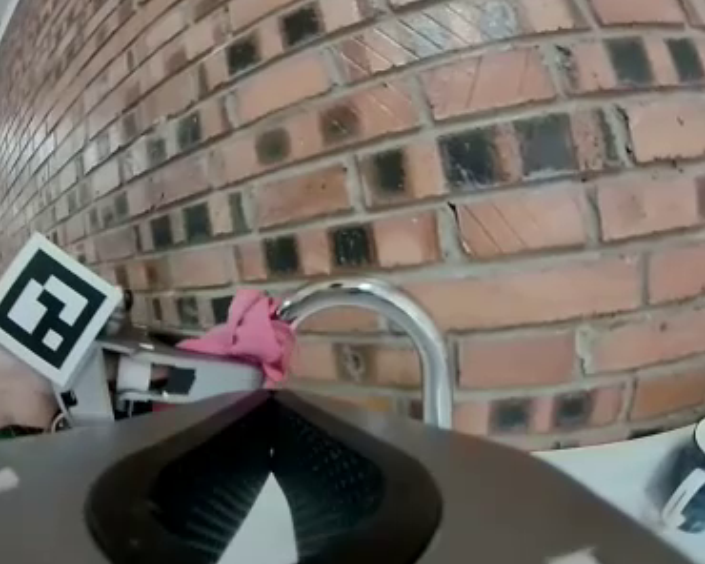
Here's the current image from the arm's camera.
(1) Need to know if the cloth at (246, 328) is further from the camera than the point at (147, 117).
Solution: No
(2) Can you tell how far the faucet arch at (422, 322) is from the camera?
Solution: 20.0 cm
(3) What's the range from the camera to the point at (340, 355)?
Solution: 31.5 cm
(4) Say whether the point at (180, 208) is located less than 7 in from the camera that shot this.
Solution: No
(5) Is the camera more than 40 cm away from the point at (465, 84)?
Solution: No
